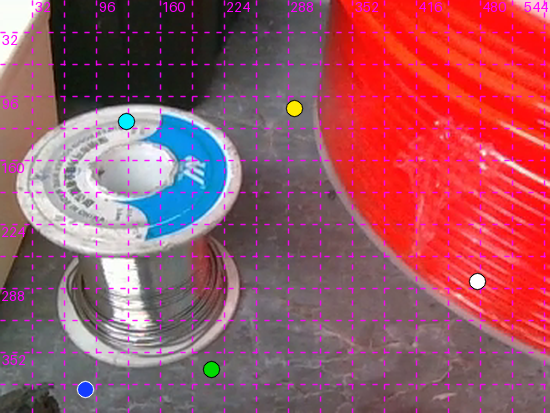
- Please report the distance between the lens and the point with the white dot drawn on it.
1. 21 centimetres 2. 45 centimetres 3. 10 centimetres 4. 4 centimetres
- 1
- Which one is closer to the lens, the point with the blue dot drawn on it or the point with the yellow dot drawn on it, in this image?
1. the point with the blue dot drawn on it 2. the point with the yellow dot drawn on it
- 1
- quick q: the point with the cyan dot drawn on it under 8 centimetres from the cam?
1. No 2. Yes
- 1
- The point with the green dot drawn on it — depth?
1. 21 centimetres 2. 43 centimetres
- 1
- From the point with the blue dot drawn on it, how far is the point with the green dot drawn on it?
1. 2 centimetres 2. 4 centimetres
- 2
